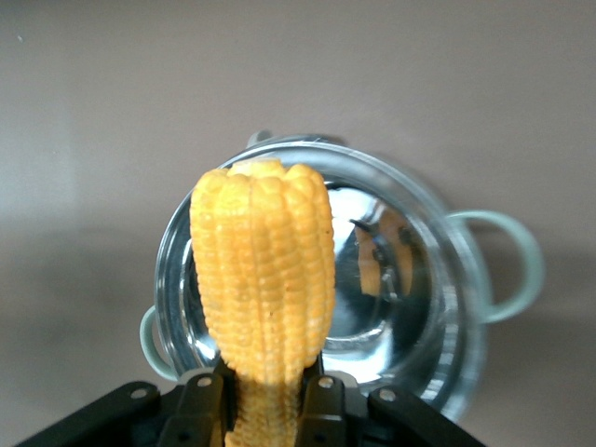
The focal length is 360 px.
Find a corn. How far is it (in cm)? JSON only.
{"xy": [262, 230], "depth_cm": 10.1}
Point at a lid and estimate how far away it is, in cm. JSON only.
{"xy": [408, 331], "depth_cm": 31.6}
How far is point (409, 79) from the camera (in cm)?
33.6
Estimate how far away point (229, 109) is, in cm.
40.1
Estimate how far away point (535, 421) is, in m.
0.325
